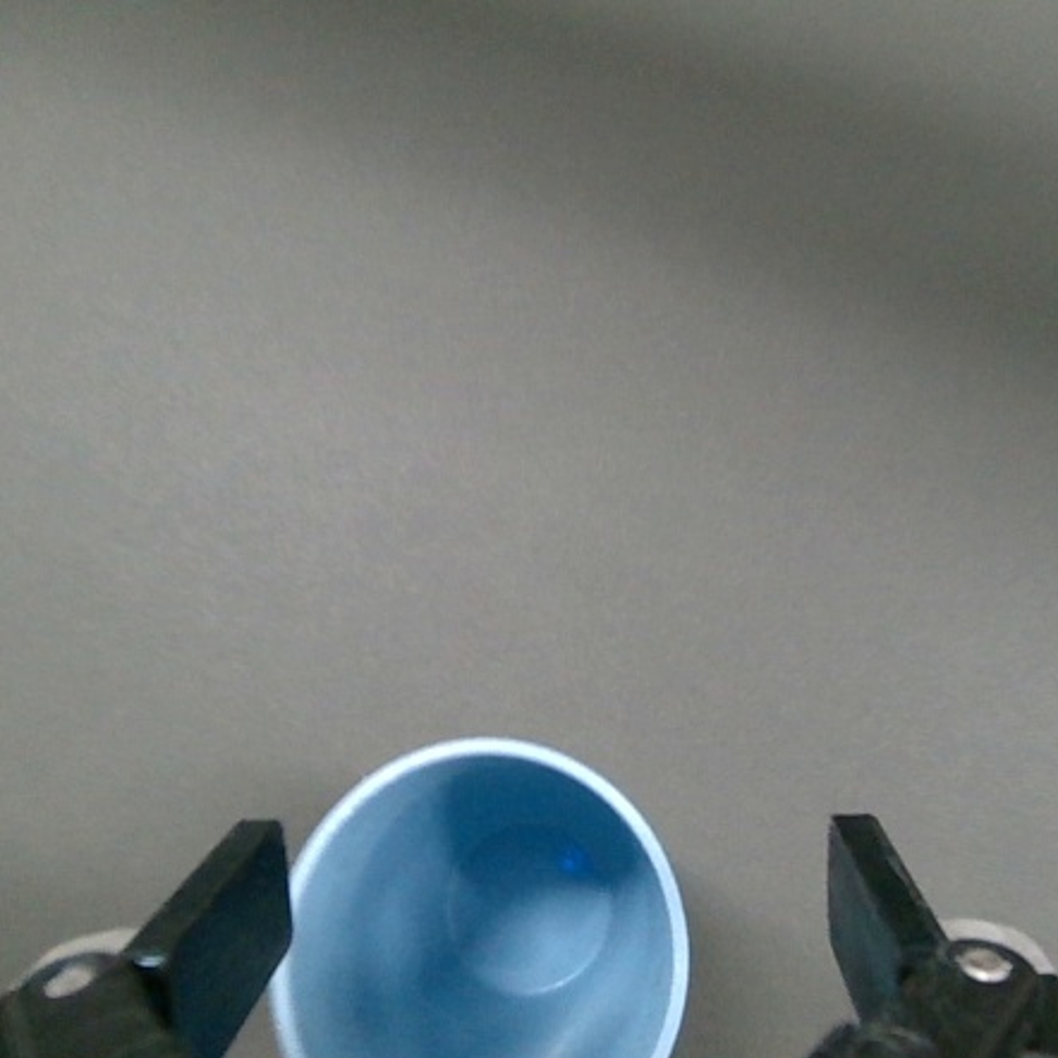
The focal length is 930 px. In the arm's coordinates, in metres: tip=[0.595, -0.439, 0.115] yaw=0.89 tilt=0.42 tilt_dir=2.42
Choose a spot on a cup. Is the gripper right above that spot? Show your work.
Cup: at (494, 925)
Spot straight below the gripper: (579, 867)
Gap right in the picture ≈ -0.025 m
Gap up in the picture ≈ -0.015 m
Picture right, in the arm's axes = (cos(yaw), sin(yaw)) = (cos(0.89), sin(0.89)) = (0.629, 0.777)
Picture up, in the arm's axes = (-sin(yaw), cos(yaw)) = (-0.777, 0.629)
Move = gap right · picture right + gap up · picture up = -0.025 · (0.629, 0.777) + (-0.015) · (-0.777, 0.629) = (-0.004, -0.029) m
Goal = tip + move = (0.595, -0.439) + (-0.004, -0.029) = (0.591, -0.468) m
Distance to move = √((-0.004)² + (-0.029)²) = 0.029 m
Lined up (within 0.02 m)? 0.029 ≥ 0.02, so no
